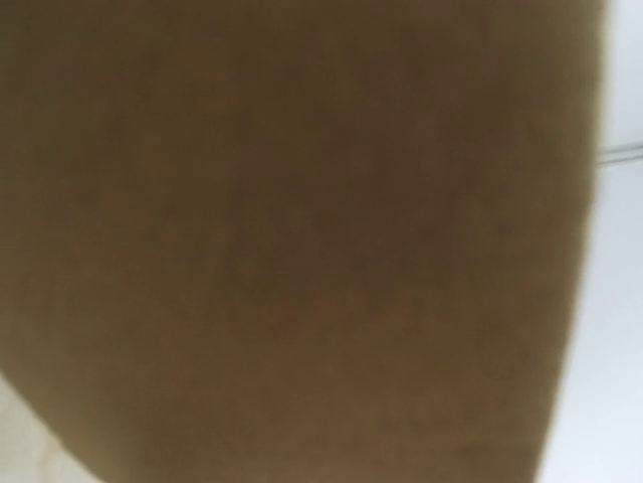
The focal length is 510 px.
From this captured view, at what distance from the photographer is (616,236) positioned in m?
0.87

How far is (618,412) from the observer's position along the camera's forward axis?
0.69 metres

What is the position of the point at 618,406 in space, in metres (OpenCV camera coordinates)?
(0.465, 0.252, 0.701)

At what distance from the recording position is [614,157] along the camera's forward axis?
956mm

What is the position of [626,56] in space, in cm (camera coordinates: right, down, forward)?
(52.6, -31.4, 76.3)

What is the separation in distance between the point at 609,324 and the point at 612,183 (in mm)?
316

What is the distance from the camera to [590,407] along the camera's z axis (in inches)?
28.05

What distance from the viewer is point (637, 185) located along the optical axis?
36.22 inches

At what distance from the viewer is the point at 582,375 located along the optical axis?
0.74 metres

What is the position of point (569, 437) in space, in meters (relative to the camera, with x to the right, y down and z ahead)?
(0.380, 0.293, 0.696)

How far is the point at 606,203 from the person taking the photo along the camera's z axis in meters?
0.91

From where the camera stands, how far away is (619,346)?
0.75 metres

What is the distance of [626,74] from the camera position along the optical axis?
79.5cm
